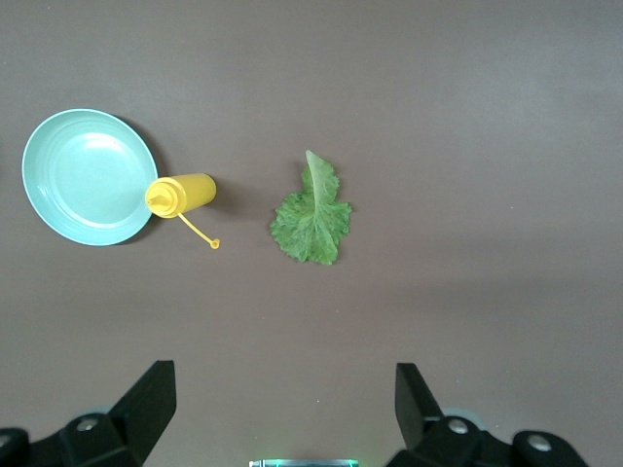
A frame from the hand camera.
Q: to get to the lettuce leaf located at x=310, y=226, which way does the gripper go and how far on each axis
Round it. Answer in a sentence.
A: The lettuce leaf located at x=310, y=226 is 1cm right, 3cm up and 41cm forward.
